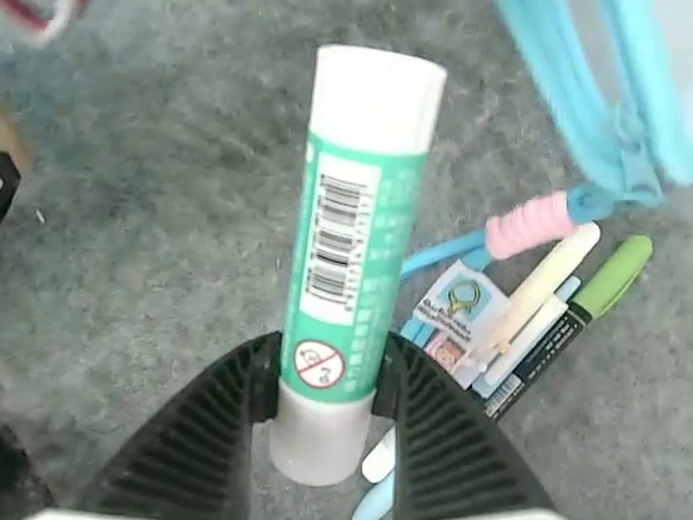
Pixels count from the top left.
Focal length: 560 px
Find the distance between the pink zipper charm @ (x=533, y=220) and the camera. Report lengths in mm. A rough figure will do. Answer in JSON.
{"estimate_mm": 211}
Does the green-and-white glue stick @ (x=355, y=235) fall at a range of less than 200mm from the camera? Answer in JSON.
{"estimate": true}
Is it the pouch @ (x=652, y=60) or the small tag @ (x=452, y=304) that's closer to the camera? Answer in JSON.
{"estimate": "pouch"}
Is the separation between the surface at (x=415, y=130) and the camera under 40mm? Answer in JSON.
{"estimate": false}
